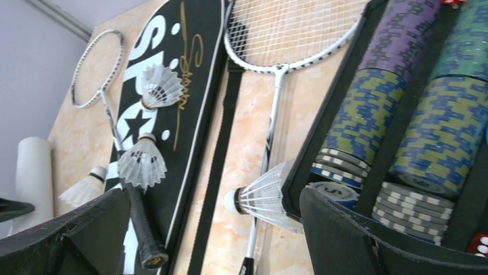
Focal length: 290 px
Input: What's the depth to the white shuttlecock at 86,189?
A: 470 mm
B: 238 mm
Output: A: 470 mm
Input: If you want to line up with the white shuttlecock at 86,189, is it a left or a right move?
A: right
B: left
Output: B: left
